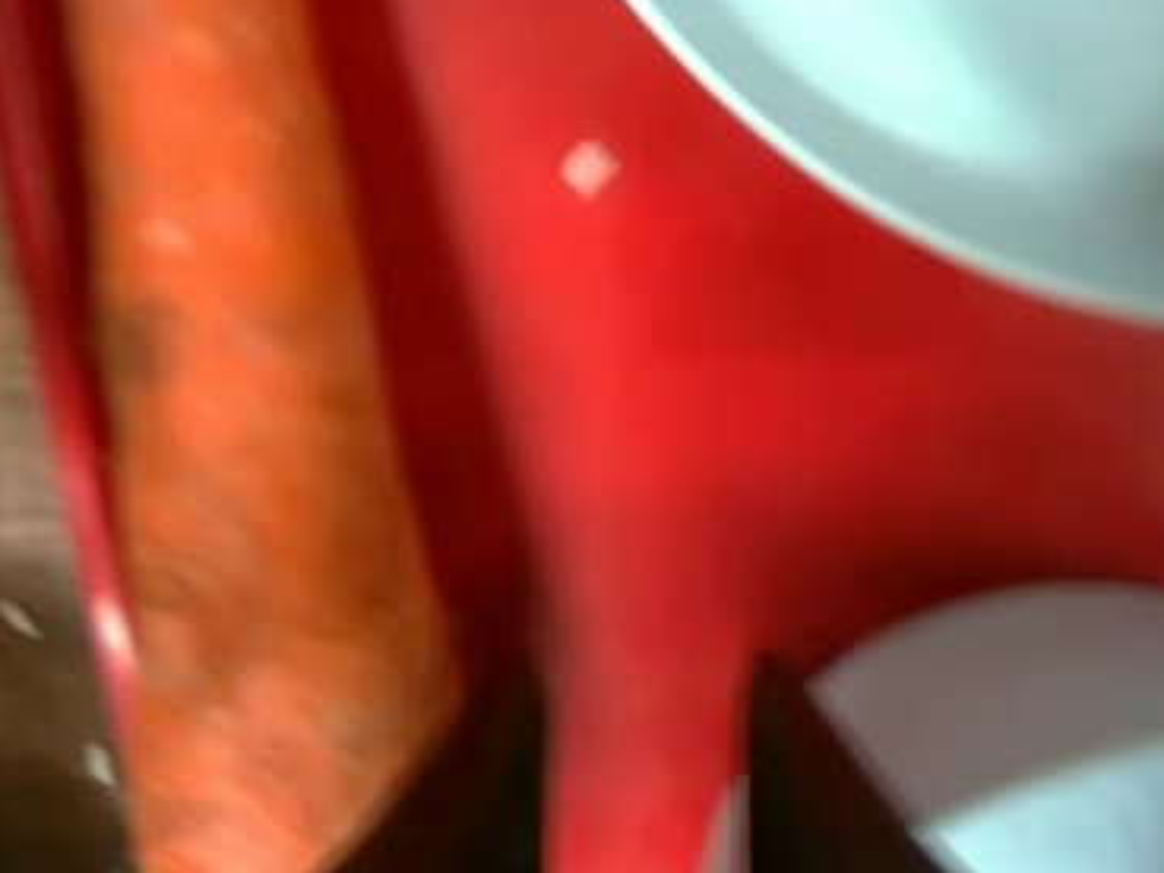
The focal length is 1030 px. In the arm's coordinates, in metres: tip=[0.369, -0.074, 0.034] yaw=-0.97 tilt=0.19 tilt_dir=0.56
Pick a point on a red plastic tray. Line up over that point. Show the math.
Red plastic tray: at (782, 438)
Going straight down, the gripper lands at: (644, 509)
Error right in the picture ≈ 0.018 m
Error up in the picture ≈ 0.010 m
Picture right, in the arm's axes = (cos(yaw), sin(yaw)) = (cos(-0.97), sin(-0.97)) = (0.565, -0.825)
Picture up, in the arm's axes = (-sin(yaw), cos(yaw)) = (0.825, 0.565)
Move = error right × picture right + error up × picture up = 0.018 × (0.565, -0.825) + 0.010 × (0.825, 0.565) = (0.018, -0.009) m
New position = tip + move = (0.369, -0.074) + (0.018, -0.009) = (0.387, -0.083) m
Length of the move = √(0.018² + (-0.009)²) = 0.02012 m
Lined up before moving (within 0.02 m)? 0.02012 ≥ 0.02, so no
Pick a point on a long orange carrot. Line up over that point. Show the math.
Long orange carrot: at (295, 665)
Going straight down, the gripper lands at: (644, 509)
Error right in the picture ≈ -0.035 m
Error up in the picture ≈ -0.001 m
Picture right, in the arm's axes = (cos(yaw), sin(yaw)) = (cos(-0.97), sin(-0.97)) = (0.565, -0.825)
Picture up, in the arm's axes = (-sin(yaw), cos(yaw)) = (0.825, 0.565)
Move = error right × picture right + error up × picture up = -0.035 × (0.565, -0.825) + (-0.001) × (0.825, 0.565) = (-0.021, 0.028) m
New position = tip + move = (0.369, -0.074) + (-0.021, 0.028) = (0.348, -0.046) m
Length of the move = √((-0.021)² + 0.028²) = 0.035 m
Lined up before moving (within 0.02 m)? 0.035 ≥ 0.02, so no
